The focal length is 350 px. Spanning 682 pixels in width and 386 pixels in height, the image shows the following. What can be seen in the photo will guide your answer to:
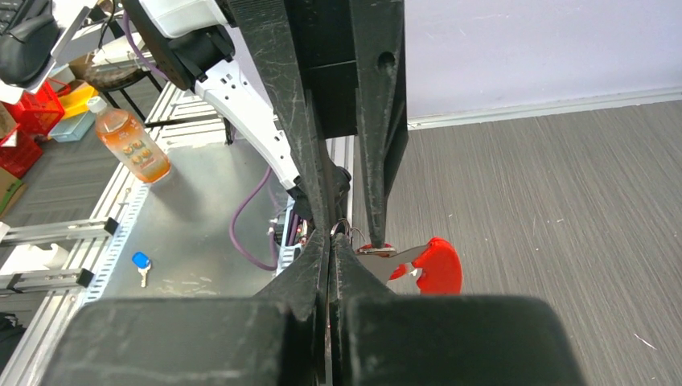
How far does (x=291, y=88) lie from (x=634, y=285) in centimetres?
55.9

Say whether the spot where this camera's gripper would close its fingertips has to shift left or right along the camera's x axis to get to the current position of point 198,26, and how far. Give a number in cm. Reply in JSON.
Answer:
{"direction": "left", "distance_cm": 14.3}

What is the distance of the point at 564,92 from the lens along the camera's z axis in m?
0.740

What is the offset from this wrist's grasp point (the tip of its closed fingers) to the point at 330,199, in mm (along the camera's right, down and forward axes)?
(0, -17, 19)

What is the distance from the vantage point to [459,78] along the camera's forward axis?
0.727m

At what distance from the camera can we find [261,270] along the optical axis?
0.598 metres

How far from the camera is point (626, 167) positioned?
57.9 cm

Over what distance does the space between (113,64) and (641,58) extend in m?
1.441

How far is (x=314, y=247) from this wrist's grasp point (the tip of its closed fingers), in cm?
2.9

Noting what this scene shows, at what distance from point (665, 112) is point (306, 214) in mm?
679

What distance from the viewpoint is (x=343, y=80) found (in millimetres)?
176

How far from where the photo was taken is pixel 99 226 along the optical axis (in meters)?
0.703

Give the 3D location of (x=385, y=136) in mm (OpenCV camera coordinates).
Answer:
(21, -26, 151)

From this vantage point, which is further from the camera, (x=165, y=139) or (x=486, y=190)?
(x=165, y=139)

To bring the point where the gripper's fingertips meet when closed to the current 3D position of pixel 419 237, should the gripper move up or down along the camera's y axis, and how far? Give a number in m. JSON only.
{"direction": "down", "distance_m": 0.049}

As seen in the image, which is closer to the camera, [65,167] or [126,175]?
[126,175]

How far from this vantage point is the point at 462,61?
69.7cm

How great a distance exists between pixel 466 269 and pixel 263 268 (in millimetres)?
331

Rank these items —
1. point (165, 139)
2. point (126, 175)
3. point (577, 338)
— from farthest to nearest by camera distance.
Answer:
point (165, 139) > point (126, 175) > point (577, 338)

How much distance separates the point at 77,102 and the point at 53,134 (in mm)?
289

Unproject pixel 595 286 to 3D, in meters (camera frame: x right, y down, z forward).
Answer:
(0.360, 0.124, 0.479)

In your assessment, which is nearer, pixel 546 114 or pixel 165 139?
pixel 546 114

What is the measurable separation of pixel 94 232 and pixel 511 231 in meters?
0.793

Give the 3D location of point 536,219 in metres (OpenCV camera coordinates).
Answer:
(0.321, 0.036, 0.555)

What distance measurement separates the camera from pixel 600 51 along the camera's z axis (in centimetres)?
65.9

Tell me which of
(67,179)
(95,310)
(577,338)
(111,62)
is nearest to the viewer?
(95,310)

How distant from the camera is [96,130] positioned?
68.0 cm
